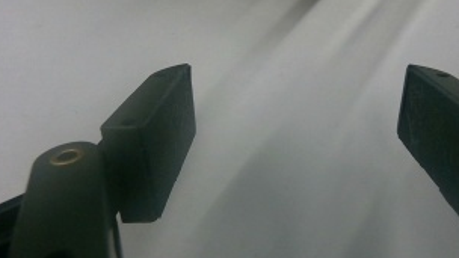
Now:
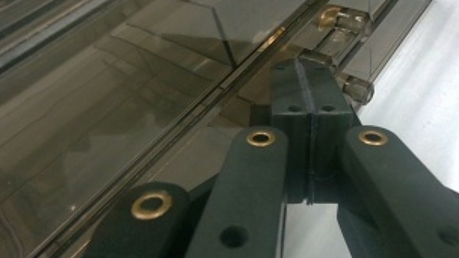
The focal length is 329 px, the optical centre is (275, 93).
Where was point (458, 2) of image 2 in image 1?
out of view
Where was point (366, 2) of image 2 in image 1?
out of view
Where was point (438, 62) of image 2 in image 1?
out of view
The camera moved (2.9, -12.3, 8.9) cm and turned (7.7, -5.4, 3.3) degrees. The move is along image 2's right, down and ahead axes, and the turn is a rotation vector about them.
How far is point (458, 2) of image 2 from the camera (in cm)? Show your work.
Match in image 1: out of view, so can't triangulate
Estimated depth ≈ 19.9 cm
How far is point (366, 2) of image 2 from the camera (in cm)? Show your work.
Match in image 1: out of view, so can't triangulate
Estimated depth ≈ 12.8 cm
